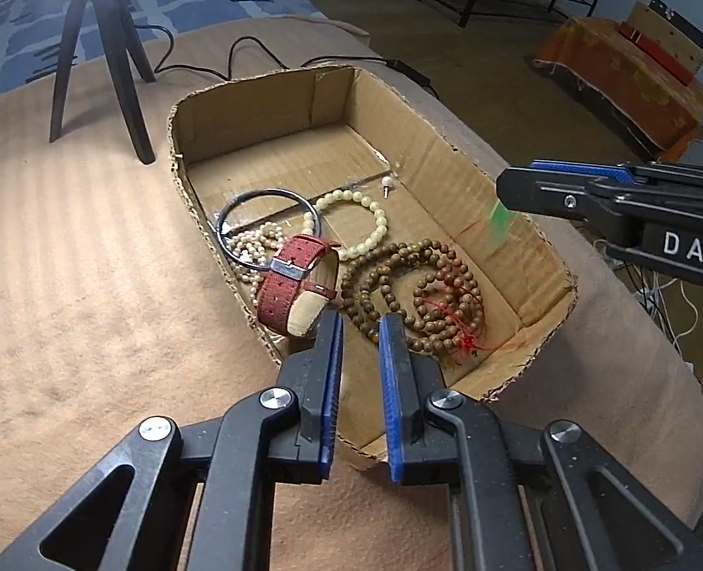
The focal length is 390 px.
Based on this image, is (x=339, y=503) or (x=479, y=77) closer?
(x=339, y=503)

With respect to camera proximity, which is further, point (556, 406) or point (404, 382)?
point (556, 406)

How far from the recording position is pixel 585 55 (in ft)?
3.564

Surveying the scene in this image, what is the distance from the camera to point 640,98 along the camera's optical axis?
1006mm

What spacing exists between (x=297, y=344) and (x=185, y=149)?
0.560 feet

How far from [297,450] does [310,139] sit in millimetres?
290

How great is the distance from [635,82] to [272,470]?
1.579 meters

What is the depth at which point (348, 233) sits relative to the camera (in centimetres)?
27.4

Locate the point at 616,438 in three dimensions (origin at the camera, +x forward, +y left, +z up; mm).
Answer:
(230, -197, -126)

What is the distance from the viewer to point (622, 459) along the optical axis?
0.728 ft

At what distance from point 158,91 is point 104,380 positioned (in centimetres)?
29.6

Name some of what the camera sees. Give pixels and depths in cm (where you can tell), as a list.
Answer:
- open cardboard box (257, 114): 28.2 cm
- black bangle (266, 221)
- red-strapped watch (295, 291): 18.4 cm
- cream bead bracelet (364, 218)
- black tripod (108, 35): 20.9 cm

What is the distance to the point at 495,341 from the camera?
247mm

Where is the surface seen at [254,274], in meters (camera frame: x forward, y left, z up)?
(0.242, 0.061, 0.006)

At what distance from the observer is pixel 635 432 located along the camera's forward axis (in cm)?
23.4

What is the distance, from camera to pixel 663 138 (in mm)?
1004

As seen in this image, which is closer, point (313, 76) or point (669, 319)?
point (313, 76)

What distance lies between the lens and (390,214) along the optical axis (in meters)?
0.289
